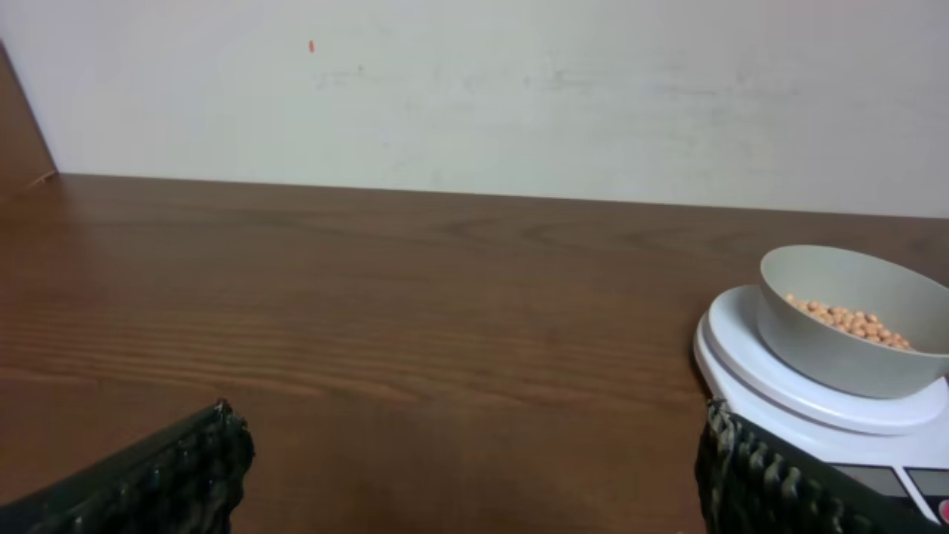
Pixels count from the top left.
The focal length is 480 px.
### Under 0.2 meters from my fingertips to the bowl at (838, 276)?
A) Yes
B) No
B) No

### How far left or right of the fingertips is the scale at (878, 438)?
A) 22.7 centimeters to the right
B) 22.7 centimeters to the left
A) 22.7 centimeters to the right

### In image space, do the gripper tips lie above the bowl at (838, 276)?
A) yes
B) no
B) no

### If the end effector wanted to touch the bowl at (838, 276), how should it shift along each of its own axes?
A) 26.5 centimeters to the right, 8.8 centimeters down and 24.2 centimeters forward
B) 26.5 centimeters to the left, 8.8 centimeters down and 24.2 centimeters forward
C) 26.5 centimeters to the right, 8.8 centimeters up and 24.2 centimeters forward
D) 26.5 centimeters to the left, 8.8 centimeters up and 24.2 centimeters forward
A) 26.5 centimeters to the right, 8.8 centimeters down and 24.2 centimeters forward

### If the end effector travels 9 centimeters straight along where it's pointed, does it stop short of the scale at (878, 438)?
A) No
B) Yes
B) Yes

